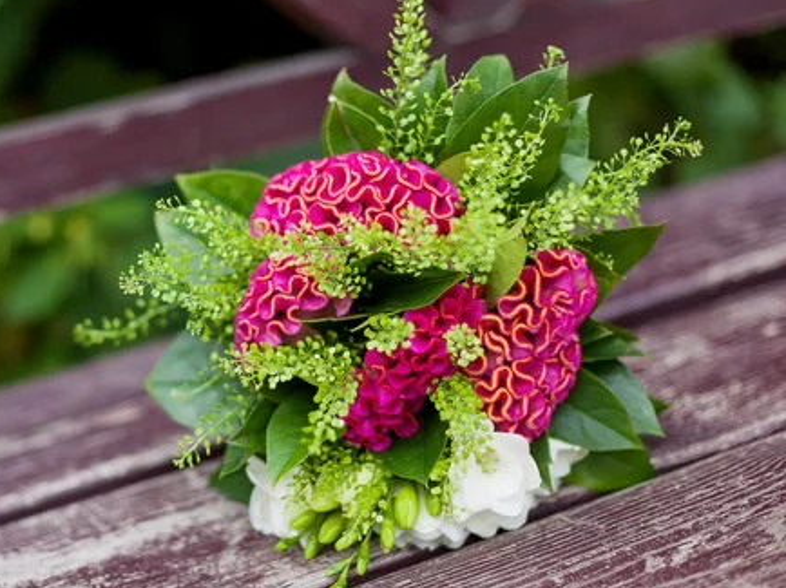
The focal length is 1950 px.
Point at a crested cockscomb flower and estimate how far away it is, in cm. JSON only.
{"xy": [354, 194], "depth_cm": 85.9}
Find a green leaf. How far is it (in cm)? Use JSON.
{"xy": [509, 105], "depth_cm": 87.8}
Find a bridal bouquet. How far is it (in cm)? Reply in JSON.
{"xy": [410, 310], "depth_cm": 85.4}
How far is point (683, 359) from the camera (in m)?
1.054
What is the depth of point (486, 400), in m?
0.870
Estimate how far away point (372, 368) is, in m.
0.859
